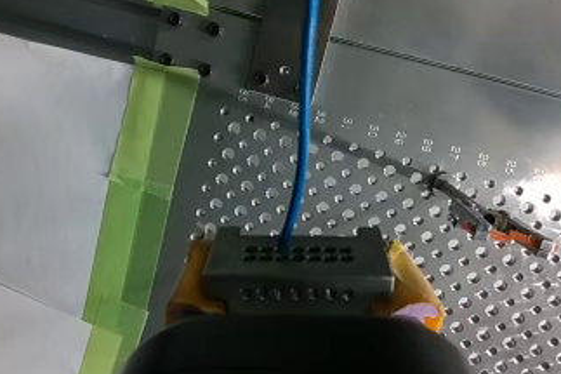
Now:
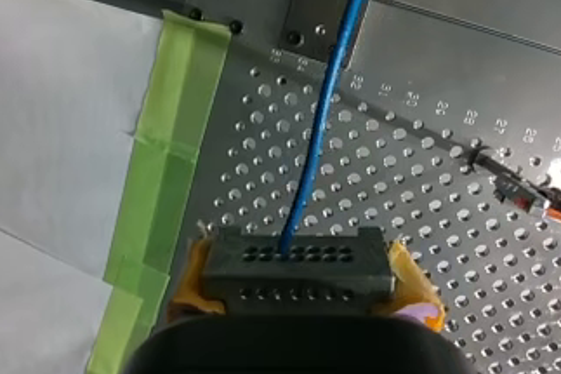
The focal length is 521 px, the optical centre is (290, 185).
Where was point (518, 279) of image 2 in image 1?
[482, 295]
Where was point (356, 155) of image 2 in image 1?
[324, 185]
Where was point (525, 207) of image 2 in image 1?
[472, 232]
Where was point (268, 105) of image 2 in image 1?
[238, 141]
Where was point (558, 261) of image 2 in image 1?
[518, 277]
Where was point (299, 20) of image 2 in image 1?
[264, 61]
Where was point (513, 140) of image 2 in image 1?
[467, 164]
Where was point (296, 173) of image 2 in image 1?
[268, 203]
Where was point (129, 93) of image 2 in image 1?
[103, 135]
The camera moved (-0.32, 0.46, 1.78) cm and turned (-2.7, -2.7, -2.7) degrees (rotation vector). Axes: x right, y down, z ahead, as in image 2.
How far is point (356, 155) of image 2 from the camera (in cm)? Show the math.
In image 1: (324, 185)
Lens distortion: small
Corrected for the turn = (324, 185) rotated by (2.7, 2.7, 2.7) degrees = (349, 163)
Disparity in y = 163 − 155 = 8 px, too small to triangulate
Depth by eye ≈ 37.1 cm
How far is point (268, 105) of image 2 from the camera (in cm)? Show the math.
In image 1: (238, 141)
Lens distortion: small
Corrected for the turn = (238, 141) rotated by (2.7, 2.7, 2.7) degrees = (265, 115)
Disparity in y = 115 − 105 = 10 px
Pixels from centre = 115 − 185 = -70 px
Depth = (focal length × move down − pixels from centre × move ahead) / disparity = (521 × 0.46 − (-70) × 1.78) / 10 = (239.66 − (-124.6)) / 10 = 364.26 / 10 = 36.4 cm
